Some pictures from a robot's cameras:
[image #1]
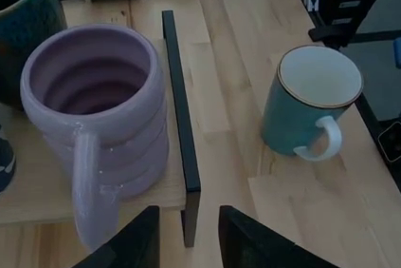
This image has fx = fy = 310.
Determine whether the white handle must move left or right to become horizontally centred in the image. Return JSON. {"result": "left"}
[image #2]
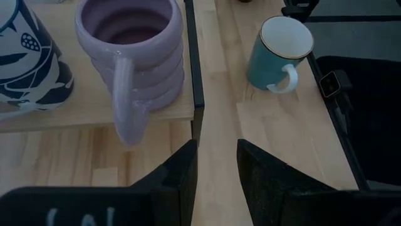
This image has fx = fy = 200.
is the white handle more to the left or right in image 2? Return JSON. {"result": "right"}
